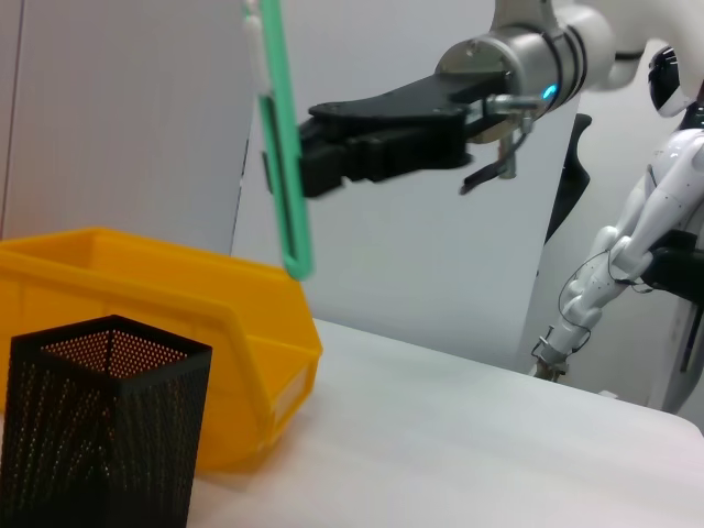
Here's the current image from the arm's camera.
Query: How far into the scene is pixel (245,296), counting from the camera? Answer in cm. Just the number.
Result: 55.5
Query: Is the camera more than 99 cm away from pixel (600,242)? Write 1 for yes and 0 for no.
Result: 1
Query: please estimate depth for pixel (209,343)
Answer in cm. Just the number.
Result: 43.2
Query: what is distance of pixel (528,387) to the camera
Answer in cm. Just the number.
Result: 75.1
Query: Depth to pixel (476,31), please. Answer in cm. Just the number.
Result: 80.8
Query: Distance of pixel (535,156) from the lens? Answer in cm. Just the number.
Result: 82.1
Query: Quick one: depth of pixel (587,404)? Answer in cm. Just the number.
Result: 73.6
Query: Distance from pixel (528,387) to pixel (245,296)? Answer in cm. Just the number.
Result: 36.5
